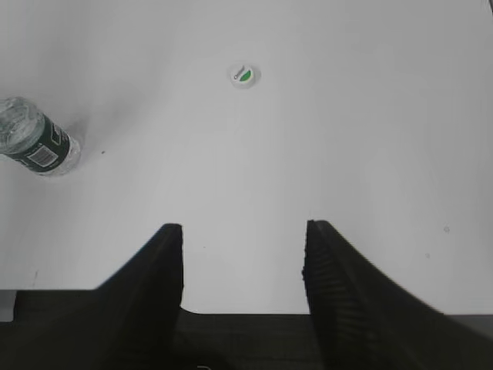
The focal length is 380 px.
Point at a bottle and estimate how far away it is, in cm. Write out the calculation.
Position in the image: (31, 139)
Edges: (21, 163), (46, 117)
Size in pixels = √((46 - 21)² + (163 - 117)²) = 52 px
True size ≈ 5.5 cm
Distance from the camera = focal length · true size / size in pixels = 380 · 5.5 / 52 = 40.2 cm
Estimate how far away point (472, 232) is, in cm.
40.6
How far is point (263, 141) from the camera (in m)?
0.46
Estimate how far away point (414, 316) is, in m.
0.07
